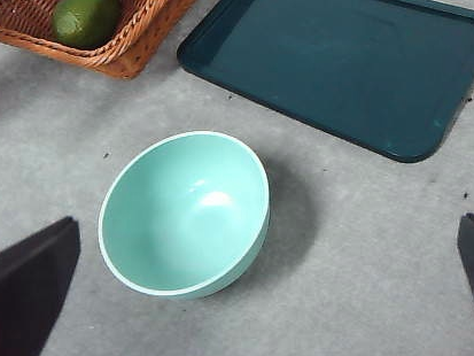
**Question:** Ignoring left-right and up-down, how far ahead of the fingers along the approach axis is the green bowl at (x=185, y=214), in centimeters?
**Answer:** 24.0

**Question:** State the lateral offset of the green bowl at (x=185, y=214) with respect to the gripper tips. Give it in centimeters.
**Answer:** left 6.5

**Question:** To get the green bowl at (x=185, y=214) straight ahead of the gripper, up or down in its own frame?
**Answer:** down

